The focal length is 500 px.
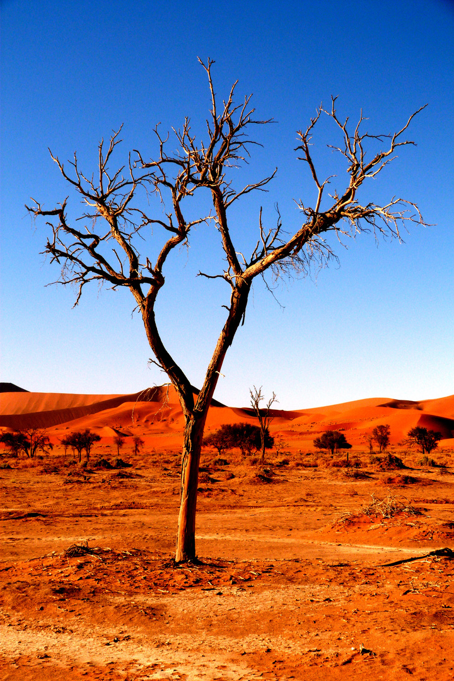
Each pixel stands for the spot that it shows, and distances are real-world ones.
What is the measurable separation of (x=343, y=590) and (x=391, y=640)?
2134mm

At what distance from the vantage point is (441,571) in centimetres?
747

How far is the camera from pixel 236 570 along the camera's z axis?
325 inches

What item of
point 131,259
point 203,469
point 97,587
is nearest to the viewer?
point 97,587

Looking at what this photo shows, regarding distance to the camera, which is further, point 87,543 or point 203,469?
point 203,469

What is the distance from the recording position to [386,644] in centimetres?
482

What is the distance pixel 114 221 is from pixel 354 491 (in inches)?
646

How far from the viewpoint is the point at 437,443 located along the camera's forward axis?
4959 centimetres

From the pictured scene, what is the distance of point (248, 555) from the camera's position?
10180 mm

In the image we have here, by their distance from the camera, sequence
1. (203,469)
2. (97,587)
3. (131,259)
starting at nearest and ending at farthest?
(97,587) → (131,259) → (203,469)

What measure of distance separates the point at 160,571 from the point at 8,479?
67.5ft

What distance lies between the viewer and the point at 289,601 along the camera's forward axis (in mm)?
6570

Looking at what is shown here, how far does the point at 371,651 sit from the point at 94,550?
19.2ft

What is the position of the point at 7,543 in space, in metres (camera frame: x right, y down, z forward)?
(-4.98, 4.62, 11.46)

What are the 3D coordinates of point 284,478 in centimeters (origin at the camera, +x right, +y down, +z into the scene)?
(292, 699, 2548)

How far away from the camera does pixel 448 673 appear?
4.14 metres

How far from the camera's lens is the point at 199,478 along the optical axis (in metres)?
24.0

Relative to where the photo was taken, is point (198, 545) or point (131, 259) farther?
point (198, 545)

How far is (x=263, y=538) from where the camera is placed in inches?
481

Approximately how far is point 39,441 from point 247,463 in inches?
907

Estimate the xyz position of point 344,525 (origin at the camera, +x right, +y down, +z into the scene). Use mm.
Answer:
(2918, 4593, 12516)

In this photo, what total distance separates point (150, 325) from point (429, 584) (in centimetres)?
569

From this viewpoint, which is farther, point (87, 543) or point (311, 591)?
point (87, 543)
